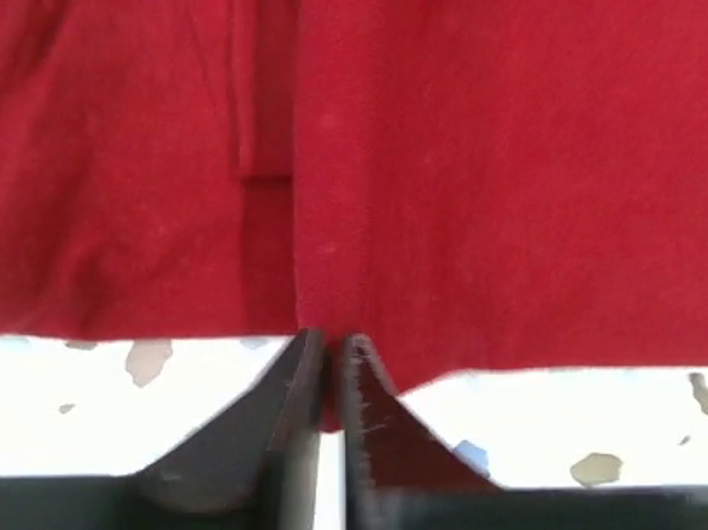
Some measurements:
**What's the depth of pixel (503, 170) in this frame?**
0.193 m

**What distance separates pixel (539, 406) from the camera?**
0.224 m

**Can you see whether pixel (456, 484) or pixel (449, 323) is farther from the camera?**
Pixel (449, 323)

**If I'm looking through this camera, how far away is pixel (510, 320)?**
0.200 m

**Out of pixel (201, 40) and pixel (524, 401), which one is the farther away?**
Pixel (524, 401)

